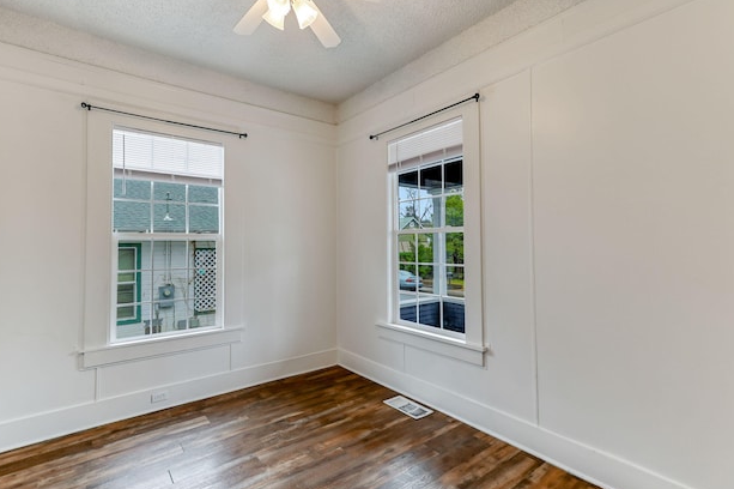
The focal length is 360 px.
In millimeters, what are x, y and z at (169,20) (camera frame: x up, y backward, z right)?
(1607, -2607, -1422)

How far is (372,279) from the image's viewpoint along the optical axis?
3745 millimetres

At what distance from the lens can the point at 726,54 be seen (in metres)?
1.69

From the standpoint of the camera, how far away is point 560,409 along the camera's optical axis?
226cm

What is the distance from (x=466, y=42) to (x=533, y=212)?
1449 mm

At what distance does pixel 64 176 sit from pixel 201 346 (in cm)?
172

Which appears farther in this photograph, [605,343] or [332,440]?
[332,440]

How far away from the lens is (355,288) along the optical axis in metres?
3.99

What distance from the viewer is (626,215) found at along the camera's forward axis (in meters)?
1.99

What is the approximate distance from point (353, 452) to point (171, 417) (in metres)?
1.54

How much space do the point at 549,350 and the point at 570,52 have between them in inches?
73.0

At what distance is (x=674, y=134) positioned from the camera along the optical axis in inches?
72.2

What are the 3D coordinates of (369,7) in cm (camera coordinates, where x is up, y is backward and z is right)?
(162, -249, 2)

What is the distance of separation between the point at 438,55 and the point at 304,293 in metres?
2.63

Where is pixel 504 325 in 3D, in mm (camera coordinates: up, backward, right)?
(-566, -2566, 964)

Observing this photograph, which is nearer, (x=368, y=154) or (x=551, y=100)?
(x=551, y=100)

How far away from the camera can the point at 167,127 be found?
3.13 metres

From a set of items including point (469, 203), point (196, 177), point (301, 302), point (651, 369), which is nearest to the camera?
point (651, 369)

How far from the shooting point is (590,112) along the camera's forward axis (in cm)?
214

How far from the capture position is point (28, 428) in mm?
2520

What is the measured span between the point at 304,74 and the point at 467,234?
2156mm

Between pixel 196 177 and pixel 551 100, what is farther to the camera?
pixel 196 177

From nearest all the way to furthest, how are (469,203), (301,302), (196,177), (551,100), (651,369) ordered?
(651,369) → (551,100) → (469,203) → (196,177) → (301,302)
